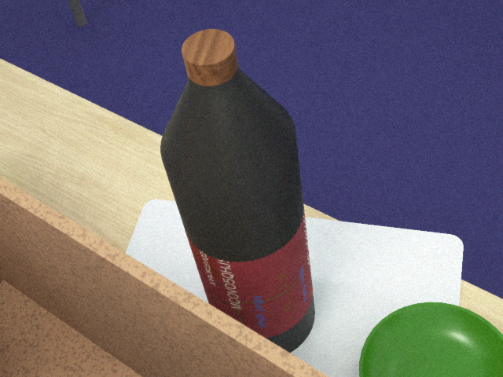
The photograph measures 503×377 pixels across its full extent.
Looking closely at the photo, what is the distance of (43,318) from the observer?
2.259 ft

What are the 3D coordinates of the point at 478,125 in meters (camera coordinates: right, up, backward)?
(0.487, 0.136, -1.629)

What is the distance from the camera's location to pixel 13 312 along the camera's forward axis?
696mm

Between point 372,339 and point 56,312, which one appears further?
point 56,312

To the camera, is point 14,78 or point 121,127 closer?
point 121,127

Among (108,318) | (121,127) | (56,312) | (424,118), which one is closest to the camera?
(108,318)

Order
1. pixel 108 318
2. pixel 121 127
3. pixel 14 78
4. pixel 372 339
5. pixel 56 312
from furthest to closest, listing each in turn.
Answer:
pixel 14 78 → pixel 121 127 → pixel 56 312 → pixel 372 339 → pixel 108 318

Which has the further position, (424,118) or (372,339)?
(424,118)

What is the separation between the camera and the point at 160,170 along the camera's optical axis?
2.585 ft

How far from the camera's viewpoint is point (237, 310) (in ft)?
1.895

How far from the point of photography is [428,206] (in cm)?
151.6

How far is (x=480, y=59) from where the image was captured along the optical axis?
1.749 meters

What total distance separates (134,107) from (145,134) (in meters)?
0.985

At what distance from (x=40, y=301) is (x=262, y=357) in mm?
340

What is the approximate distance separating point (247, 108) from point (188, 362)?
182 millimetres

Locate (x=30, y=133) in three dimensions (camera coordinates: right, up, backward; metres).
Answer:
(-0.246, 0.062, -0.844)

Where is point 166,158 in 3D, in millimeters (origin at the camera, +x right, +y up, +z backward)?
(-54, 19, -476)

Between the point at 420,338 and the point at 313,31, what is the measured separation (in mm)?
1347

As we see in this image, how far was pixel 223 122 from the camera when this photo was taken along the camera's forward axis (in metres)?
0.441

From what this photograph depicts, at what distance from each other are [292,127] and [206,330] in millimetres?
139

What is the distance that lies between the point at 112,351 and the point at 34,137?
303 mm

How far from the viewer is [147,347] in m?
0.554

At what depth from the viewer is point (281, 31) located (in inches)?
74.42
